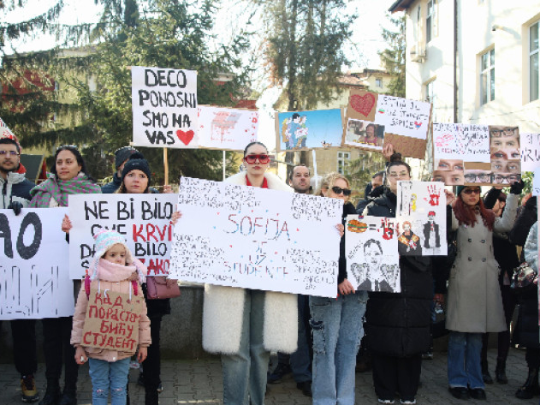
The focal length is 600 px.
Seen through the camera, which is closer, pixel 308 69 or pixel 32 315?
pixel 32 315

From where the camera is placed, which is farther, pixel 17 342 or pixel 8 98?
pixel 8 98

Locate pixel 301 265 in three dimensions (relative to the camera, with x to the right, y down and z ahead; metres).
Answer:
(0.26, 0.52, 4.96)

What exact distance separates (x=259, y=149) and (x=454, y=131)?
325 centimetres

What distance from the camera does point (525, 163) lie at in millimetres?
7774

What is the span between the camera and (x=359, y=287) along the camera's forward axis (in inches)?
204

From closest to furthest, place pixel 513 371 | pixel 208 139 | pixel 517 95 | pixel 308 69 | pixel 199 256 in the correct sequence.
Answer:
pixel 199 256 < pixel 513 371 < pixel 208 139 < pixel 517 95 < pixel 308 69

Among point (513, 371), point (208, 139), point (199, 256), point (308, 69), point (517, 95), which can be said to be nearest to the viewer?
point (199, 256)

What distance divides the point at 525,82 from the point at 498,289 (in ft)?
41.1

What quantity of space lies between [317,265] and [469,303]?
176 centimetres

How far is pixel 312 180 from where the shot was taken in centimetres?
785

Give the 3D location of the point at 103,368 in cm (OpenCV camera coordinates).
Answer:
(-123, 123, 447)

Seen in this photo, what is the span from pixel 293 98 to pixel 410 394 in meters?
21.4

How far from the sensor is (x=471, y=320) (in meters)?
5.70

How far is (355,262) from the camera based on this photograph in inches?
206

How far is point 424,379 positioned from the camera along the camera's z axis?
6375 mm

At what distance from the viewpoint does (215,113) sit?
27.7 feet

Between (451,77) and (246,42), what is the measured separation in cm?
808

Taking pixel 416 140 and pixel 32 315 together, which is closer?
pixel 32 315

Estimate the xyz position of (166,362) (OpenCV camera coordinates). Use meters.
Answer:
(-1.17, 1.81, 6.82)

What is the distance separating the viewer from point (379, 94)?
7.47 m

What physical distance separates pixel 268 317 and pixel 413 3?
23.9 m

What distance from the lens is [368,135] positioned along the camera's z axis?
295 inches
